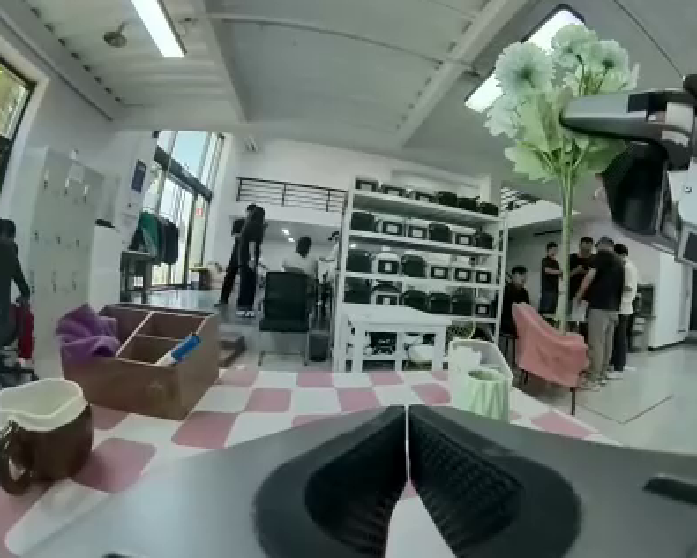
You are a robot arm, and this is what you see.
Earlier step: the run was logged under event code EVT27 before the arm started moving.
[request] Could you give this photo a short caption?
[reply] A robot gripper holds pale flowers above a table in a busy workshop-like room.
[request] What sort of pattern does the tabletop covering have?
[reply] It has a pink and white checkered pattern.
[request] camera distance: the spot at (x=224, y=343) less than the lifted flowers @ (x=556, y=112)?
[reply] No
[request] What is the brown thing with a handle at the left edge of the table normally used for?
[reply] Holding drinks
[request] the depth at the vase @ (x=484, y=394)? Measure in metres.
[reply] About 0.17 m
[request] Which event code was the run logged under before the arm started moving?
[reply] EVT27
